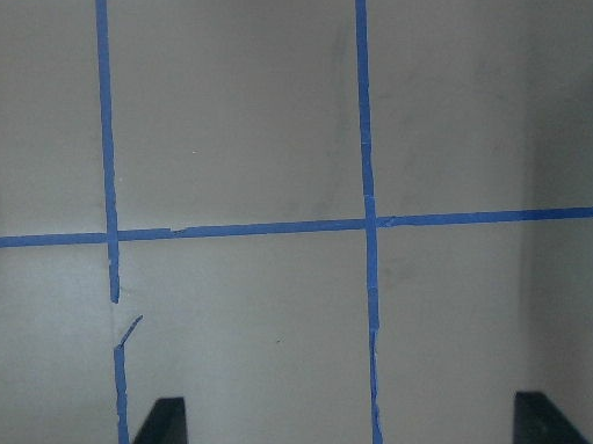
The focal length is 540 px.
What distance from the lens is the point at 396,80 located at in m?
0.51

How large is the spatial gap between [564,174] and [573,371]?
19.3 cm

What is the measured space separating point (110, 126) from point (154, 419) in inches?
16.82

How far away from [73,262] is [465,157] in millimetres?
388

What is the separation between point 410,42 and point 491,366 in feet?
1.06

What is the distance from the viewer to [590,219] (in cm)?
51.6

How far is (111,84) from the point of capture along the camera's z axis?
0.51m

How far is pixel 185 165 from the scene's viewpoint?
514mm

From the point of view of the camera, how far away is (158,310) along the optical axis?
52.2cm

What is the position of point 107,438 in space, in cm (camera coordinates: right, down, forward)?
(-18.3, 21.0, 52.9)

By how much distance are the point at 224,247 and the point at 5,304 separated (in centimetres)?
21.7

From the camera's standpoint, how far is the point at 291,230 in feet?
1.70

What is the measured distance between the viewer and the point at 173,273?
0.52 m

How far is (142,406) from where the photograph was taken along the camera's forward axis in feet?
1.73

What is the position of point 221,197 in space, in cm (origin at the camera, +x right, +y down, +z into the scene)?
(-7.2, -2.3, 51.6)

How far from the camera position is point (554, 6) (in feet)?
1.66

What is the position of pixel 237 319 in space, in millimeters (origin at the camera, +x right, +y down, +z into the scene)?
(-57, 94, 522)

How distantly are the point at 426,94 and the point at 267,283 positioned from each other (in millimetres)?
236
